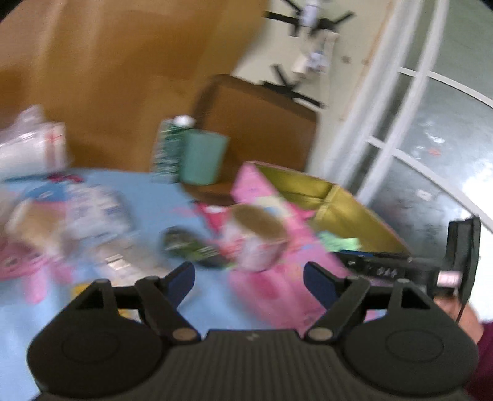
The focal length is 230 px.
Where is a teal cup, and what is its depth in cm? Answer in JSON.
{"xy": [204, 149], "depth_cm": 40.7}
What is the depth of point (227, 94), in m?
0.426
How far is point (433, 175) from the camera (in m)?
0.426
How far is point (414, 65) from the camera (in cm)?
45.0
